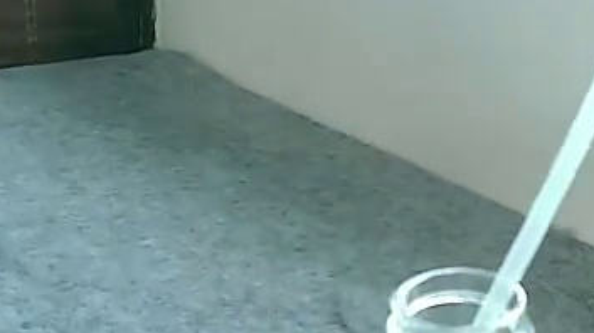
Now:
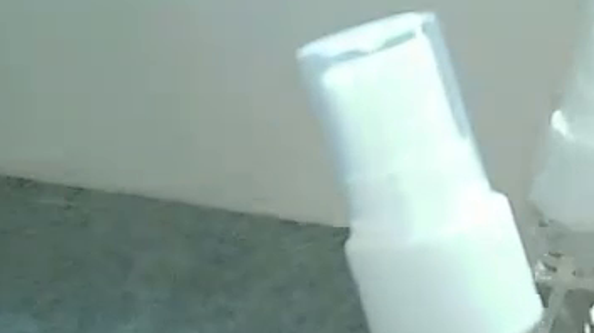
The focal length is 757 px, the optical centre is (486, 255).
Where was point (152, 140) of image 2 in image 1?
[411, 116]
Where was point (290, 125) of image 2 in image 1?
[519, 136]
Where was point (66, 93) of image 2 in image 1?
[360, 65]
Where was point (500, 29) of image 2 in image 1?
out of view
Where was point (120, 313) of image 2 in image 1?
[383, 234]
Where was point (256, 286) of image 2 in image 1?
[472, 242]
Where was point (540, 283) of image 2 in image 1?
out of view
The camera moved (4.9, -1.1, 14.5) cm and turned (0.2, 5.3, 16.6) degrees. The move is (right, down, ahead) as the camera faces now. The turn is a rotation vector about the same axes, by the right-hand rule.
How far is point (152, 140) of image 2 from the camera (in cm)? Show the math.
In image 1: (411, 116)
Lens distortion: small
With the camera's turn undone = (411, 116) rotated by (-0.2, -5.3, -16.6) degrees = (303, 154)
Parallax in x = 303 − 152 = 151 px
Pixels from centre = 303 − 486 = -183 px
Depth = (focal length × move right − pixels from centre × move ahead) / parallax = (757 × 4.9 − (-183) × 14.5) / 151 = (3709.3 − (-2653.5)) / 151 = 6362.8 / 151 = 42.1 cm
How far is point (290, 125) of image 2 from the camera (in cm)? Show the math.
In image 1: (519, 136)
Lens distortion: small
With the camera's turn undone = (519, 136) rotated by (-0.2, -5.3, -16.6) degrees = (415, 144)
Parallax in x = 415 − 290 = 125 px
Pixels from centre = 415 − 486 = -71 px
Depth = (focal length × move right − pixels from centre × move ahead) / parallax = (757 × 4.9 − (-71) × 14.5) / 125 = (3709.3 − (-1029.5)) / 125 = 4738.8 / 125 = 37.9 cm
